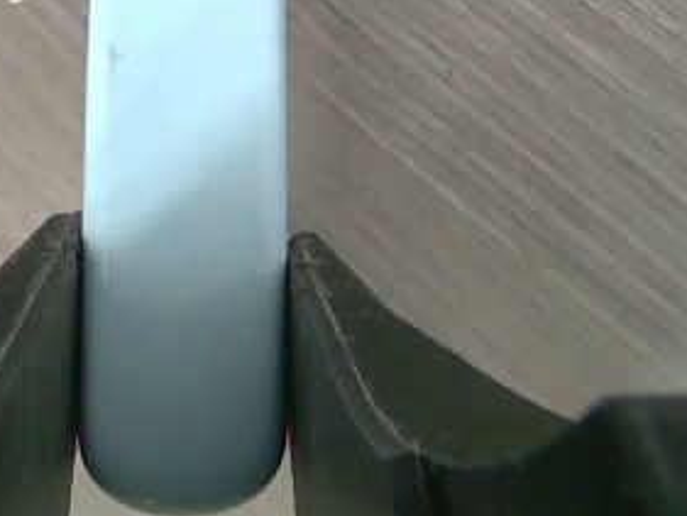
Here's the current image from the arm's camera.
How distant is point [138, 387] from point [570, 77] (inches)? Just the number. 6.4
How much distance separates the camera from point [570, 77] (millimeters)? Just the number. 248
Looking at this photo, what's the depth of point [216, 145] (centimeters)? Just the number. 12.6
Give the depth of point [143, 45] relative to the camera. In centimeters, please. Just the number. 12.5
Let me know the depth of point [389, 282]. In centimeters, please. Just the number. 25.1
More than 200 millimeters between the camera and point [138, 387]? nope
